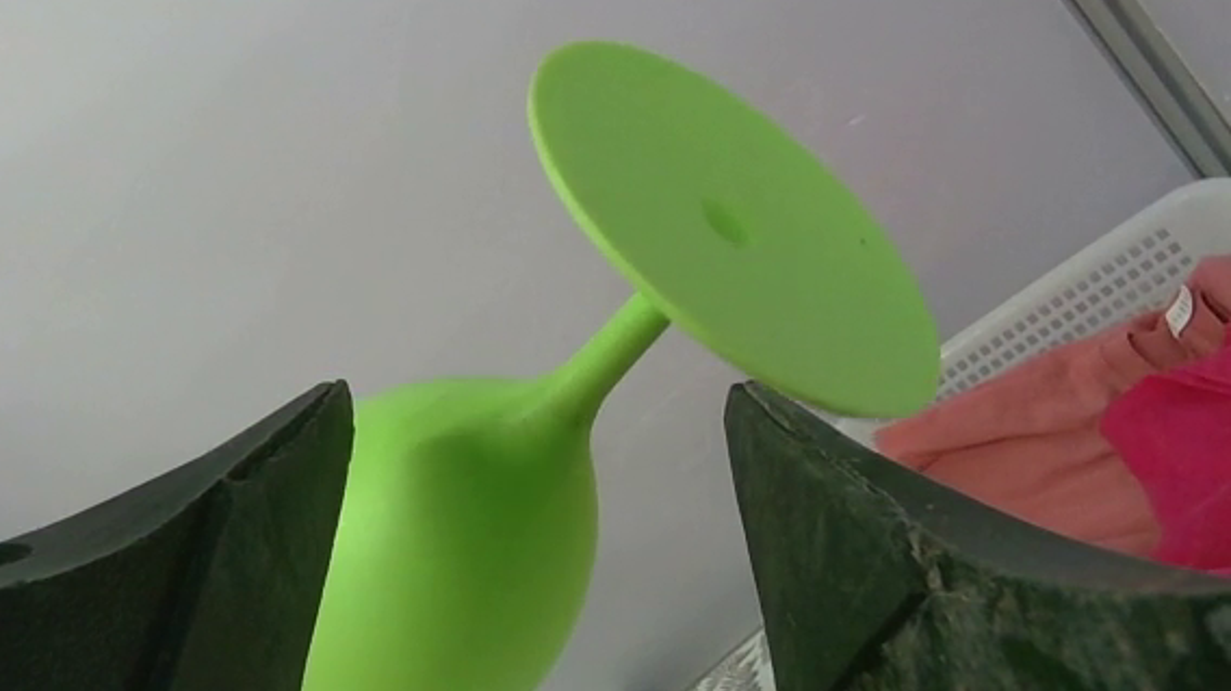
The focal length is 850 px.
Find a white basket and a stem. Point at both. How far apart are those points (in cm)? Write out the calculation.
White basket: at (1136, 267), depth ≈ 62.0 cm
Stem: at (577, 386), depth ≈ 14.5 cm
Difference across the image ≈ 43.3 cm
Depth difference = 62.0 - 14.5 = 47.5 cm
Distance = √(difference across the image² + depth difference²) = √(43.3² + 47.5²) = 64.3 cm
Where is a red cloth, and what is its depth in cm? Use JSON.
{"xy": [1017, 440], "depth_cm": 62.1}
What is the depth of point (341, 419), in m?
0.14
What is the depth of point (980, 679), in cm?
6.4
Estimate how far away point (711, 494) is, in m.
0.79
